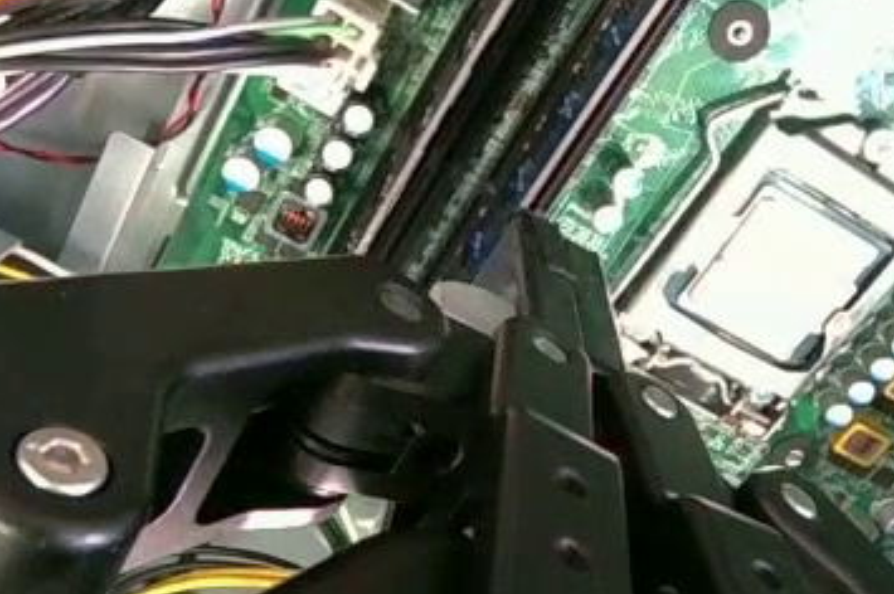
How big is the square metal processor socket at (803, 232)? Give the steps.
Physical size ≈ 5.6 cm
Endpoints: (698, 364), (860, 161)
Apparent size = √((860 − 698)² + (364 − 161)²) = 260 px
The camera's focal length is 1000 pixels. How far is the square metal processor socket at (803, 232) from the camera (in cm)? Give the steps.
Depth = focal length × physical size / apparent size = 1000 × 5.6 / 260 = 21.5 cm
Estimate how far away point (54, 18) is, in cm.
15.1
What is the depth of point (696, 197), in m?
0.210
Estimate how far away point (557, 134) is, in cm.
19.8
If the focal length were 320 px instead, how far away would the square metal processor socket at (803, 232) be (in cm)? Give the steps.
Depth = focal length × physical size / apparent size = 320 × 5.6 / 260 = 6.9 cm
